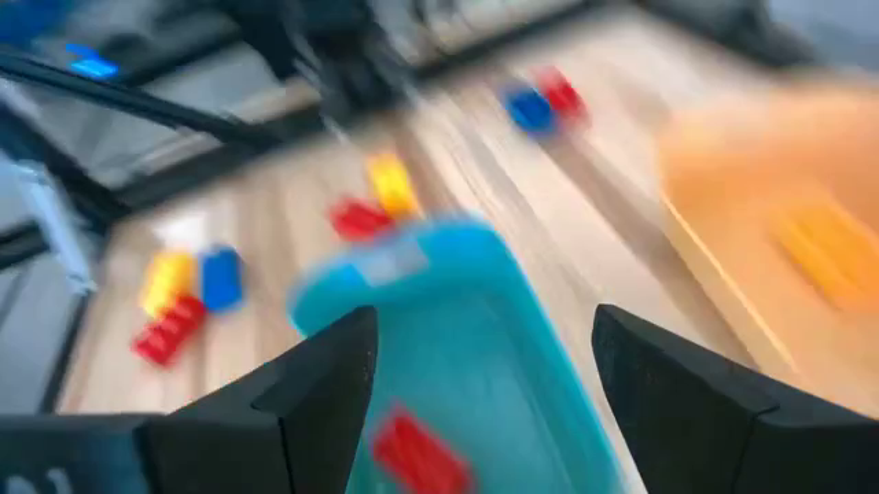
(1) If the arm picks up objects in order from the right of the image to the left, which does it grab first, the red block at <359, 218> or the blue block at <221, 261>?
Solution: the red block
(2) Which of the blue block at <221, 261> or the red block at <359, 218> would come nearer the other if slid leftward in the camera's view?
Solution: the red block
